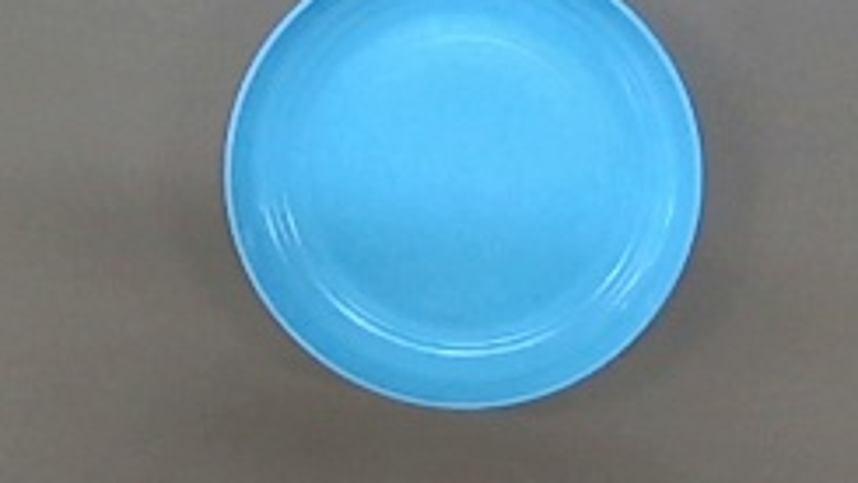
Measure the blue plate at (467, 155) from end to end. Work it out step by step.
Actual size ≈ 19.6 cm
Edges: (299, 10), (631, 341)
Size in the image = √((631 - 299)² + (341 - 10)²) = 469 px
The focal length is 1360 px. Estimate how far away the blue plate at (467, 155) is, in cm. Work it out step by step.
Distance = focal length · actual size / size in the image = 1360 · 19.6 / 469 = 56.8 cm
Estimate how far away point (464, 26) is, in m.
0.569
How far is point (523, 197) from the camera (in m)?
0.584
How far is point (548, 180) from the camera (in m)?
0.581
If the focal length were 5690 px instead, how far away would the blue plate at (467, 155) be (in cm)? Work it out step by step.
Distance = focal length · actual size / size in the image = 5690 · 19.6 / 469 = 237.8 cm
